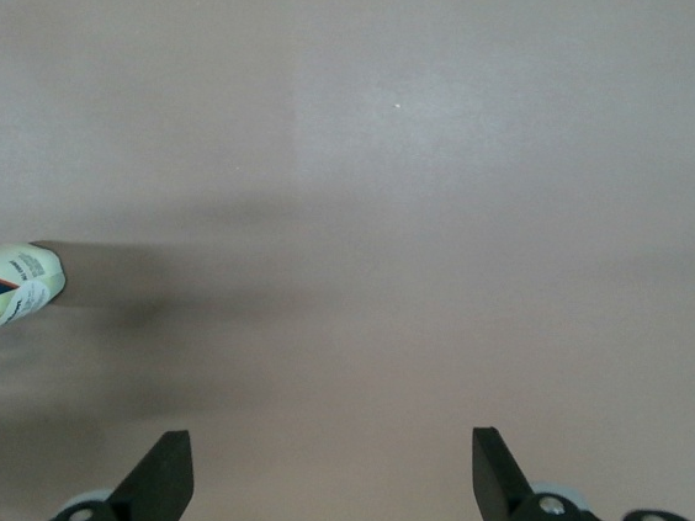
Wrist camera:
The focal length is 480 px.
- camera-to-point at (329, 293) distance (m): 0.546
- viewer distance to the point at (690, 313) (m): 0.565
- farther from viewpoint the point at (122, 471) vs the point at (113, 157): point at (122, 471)
- the point at (616, 80) camera distance (m): 0.505
